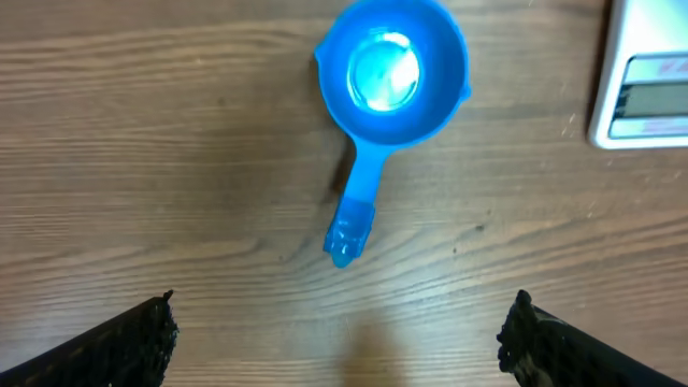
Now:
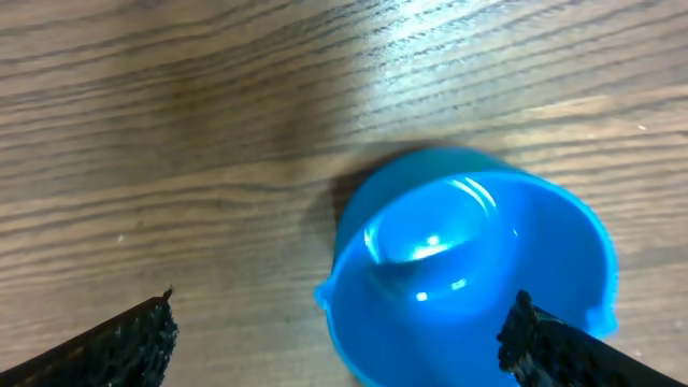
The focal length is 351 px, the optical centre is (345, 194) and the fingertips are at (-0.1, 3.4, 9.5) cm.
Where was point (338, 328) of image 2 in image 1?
[325, 83]
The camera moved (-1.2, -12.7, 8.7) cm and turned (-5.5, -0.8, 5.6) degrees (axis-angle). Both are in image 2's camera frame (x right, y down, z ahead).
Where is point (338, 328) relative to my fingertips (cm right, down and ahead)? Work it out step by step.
Same point in image 1: (325, 83)
Lens distortion: small
With the camera's turn undone = (325, 83) rotated by (5.5, 0.8, -5.6) degrees = (316, 47)
Disparity in y = 47 − 328 = -281 px
Pixels from centre = 47 − 194 = -147 px
Depth = (focal length × move down − pixels from centre × move ahead) / disparity = (351 × (-12.7) − (-147) × 8.7) / (-281) = (-4457.7 − (-1278.9)) / (-281) = -3178.8 / (-281) = 11.3 cm
Right of the camera = (x − centre x) × depth / focal length = (338 − 345) × 11.3 / 351 = -0.2 cm
Down from the camera = (y − centre y) × depth / focal length = (328 − 194) × 11.3 / 351 = 4.3 cm
From the fingertips = (right, down, depth) − fingertips = (-0.2, 4.3, 11.3) − (-0.1, 3.4, 9.5) = (-0.1, 0.9, 1.8) cm
Between the fingers? maybe
